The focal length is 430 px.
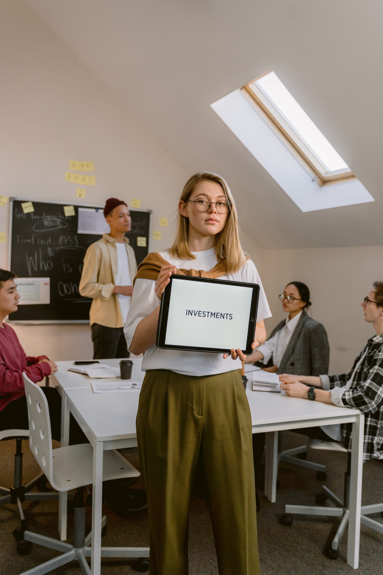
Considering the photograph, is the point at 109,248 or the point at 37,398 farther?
the point at 109,248

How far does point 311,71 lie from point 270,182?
115 centimetres

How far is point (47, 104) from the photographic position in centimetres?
381

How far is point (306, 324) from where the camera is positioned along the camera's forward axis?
116 inches

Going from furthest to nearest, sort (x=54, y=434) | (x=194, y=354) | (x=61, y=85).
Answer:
(x=61, y=85) > (x=54, y=434) > (x=194, y=354)

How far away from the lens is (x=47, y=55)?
3.81m

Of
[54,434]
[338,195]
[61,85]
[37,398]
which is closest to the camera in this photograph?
[37,398]

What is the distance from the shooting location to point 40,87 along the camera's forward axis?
3.78m

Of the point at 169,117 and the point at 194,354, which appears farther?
the point at 169,117

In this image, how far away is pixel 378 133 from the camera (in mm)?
2463

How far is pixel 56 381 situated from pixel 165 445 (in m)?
1.25

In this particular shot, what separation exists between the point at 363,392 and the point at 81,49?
11.8 ft

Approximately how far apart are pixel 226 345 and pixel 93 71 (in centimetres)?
358

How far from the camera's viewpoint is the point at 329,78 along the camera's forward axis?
2.38m

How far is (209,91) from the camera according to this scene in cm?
317

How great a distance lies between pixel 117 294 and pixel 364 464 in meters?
2.23

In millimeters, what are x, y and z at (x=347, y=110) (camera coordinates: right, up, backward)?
(888, 1009, -2477)

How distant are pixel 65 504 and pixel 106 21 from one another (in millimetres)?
3215

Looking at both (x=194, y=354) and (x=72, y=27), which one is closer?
(x=194, y=354)

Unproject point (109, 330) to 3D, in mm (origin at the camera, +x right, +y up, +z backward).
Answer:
(-661, -351, -3518)

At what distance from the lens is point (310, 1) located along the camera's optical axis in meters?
2.08

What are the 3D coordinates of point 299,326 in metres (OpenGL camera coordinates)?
(0.74, -0.27, -2.97)

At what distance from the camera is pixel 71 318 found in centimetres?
395
